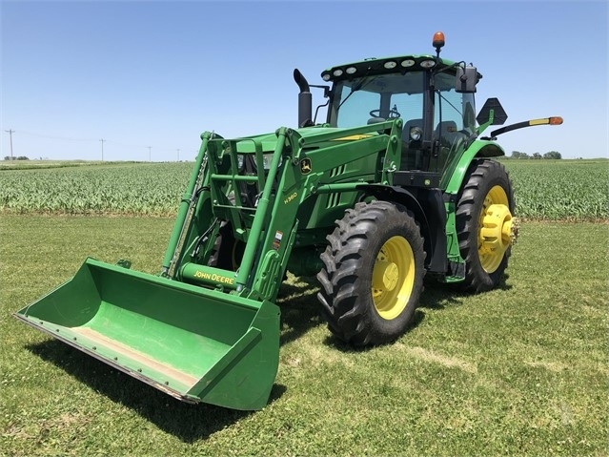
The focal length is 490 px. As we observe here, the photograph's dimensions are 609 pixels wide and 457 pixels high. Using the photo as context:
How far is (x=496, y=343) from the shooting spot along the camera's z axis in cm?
480

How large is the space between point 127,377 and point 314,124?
3.95m

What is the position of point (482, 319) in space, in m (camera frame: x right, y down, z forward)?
(2.01, 1.02, 5.52)

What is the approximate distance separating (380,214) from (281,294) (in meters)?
2.45

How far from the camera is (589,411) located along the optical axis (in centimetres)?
355

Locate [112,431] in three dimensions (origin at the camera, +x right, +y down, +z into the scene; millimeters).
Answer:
(-1279, 1355, 3273)

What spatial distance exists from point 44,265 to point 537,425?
7566 millimetres

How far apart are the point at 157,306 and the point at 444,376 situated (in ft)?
8.33

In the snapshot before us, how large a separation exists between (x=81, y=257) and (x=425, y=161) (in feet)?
20.9

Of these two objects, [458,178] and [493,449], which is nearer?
[493,449]

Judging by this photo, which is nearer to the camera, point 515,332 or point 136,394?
point 136,394

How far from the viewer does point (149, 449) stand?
10.2 ft

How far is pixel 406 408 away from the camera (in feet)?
11.7

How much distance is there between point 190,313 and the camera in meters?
4.10

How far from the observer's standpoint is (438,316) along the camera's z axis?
563 cm

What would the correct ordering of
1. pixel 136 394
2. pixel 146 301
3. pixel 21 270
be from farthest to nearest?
pixel 21 270
pixel 146 301
pixel 136 394

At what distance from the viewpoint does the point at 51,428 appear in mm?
3305

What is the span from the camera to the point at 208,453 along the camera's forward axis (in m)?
3.06

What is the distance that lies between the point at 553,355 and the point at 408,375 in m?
1.52

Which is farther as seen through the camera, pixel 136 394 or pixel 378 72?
pixel 378 72

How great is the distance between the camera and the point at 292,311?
580 centimetres

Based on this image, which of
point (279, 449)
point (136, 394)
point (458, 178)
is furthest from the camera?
point (458, 178)

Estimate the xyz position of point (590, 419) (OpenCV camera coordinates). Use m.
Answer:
(2.01, 1.34, 3.44)
